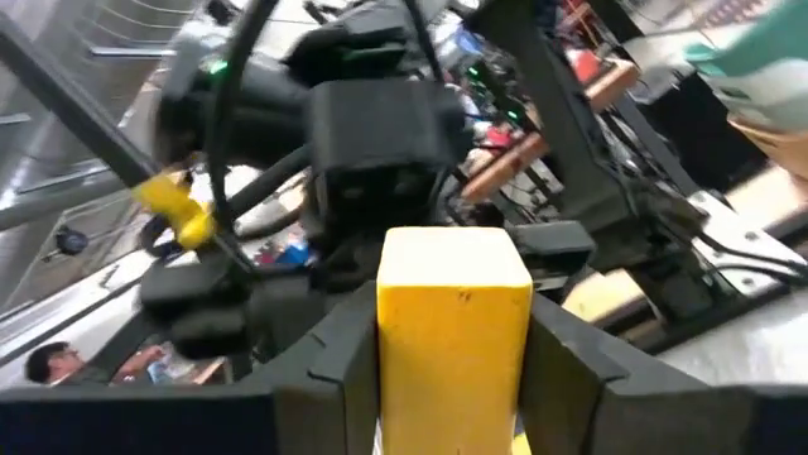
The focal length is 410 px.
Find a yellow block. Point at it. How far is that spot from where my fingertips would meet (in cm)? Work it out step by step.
Where the fingertips would meet: at (442, 297), depth: about 10.9 cm
Yellow block: at (452, 282), depth: about 7.6 cm
Forward = object depth - fingertip depth = 7.6 - 10.9 = -3.3 cm
Right of the fingertips: about -0.1 cm
Down from the fingertips: about -0.8 cm
Total distance = sqrt(forward^2 + right^2 + down^2) = sqrt((-3.3)^2 + (-0.1)^2 + (-0.8)^2) = 3.4 cm
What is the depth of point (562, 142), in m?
0.379
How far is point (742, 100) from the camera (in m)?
0.395
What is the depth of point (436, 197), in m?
0.164
